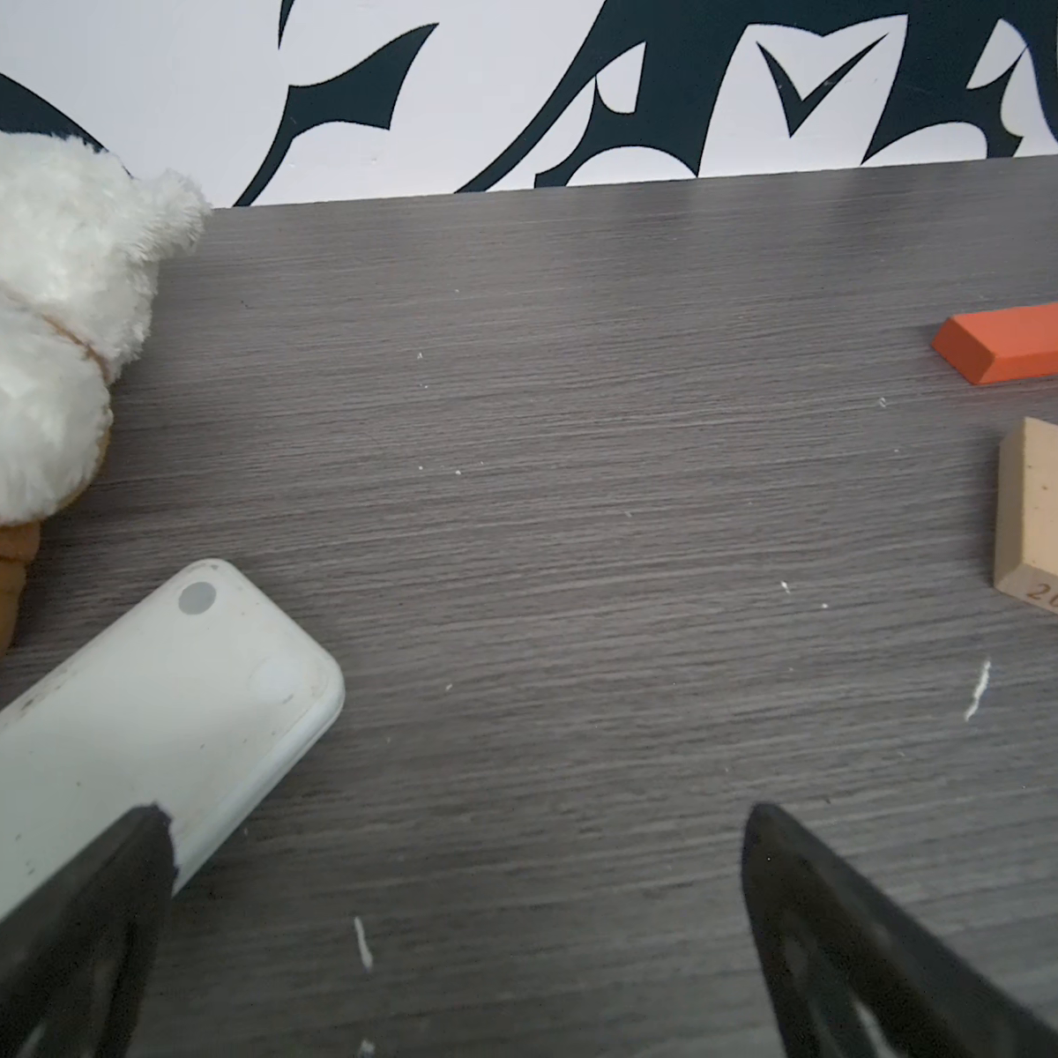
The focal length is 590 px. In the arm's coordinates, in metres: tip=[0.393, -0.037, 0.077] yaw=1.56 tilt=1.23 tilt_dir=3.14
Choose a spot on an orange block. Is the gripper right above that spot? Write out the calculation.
Orange block: at (1039, 339)
Where the gripper would land: (447, 929)
Offset right in the image ≈ 0.258 m
Offset up in the image ≈ 0.197 m
Image right, in the arm's axes = (cos(yaw), sin(yaw)) = (cos(1.56), sin(1.56)) = (0.011, 1.000)
Image up, in the arm's axes = (-sin(yaw), cos(yaw)) = (-1.000, 0.011)
Move = offset right * image right + offset up * image up = 0.258 * (0.011, 1.000) + 0.197 * (-1.000, 0.011) = (-0.194, 0.260) m
Target = tip + move = (0.393, -0.037) + (-0.194, 0.260) = (0.199, 0.223) m
Length of the move = sqrt((-0.194)^2 + 0.260^2) = 0.324 m
Lined up (within 0.02 m)? 0.324 >= 0.02, so no
